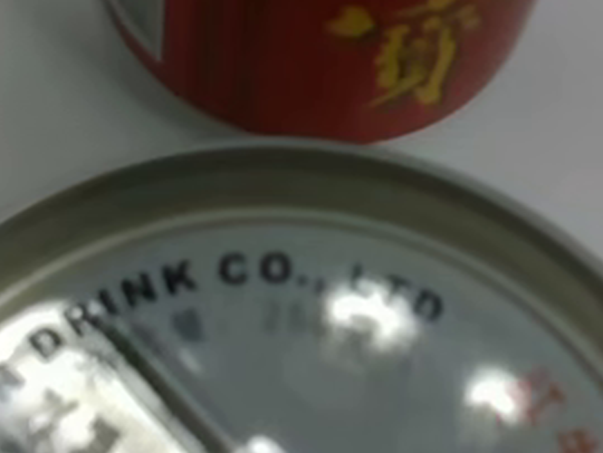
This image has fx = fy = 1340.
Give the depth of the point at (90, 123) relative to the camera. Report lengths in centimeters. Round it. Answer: ~19 centimeters.
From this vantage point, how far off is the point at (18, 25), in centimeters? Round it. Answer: ~20 centimeters.
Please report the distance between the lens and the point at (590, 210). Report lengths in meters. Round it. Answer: ~0.20 meters.
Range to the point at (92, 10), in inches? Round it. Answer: ~8 inches.
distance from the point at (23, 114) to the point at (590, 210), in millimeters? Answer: ~82 millimeters.
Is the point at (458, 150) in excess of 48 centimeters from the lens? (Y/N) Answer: N.
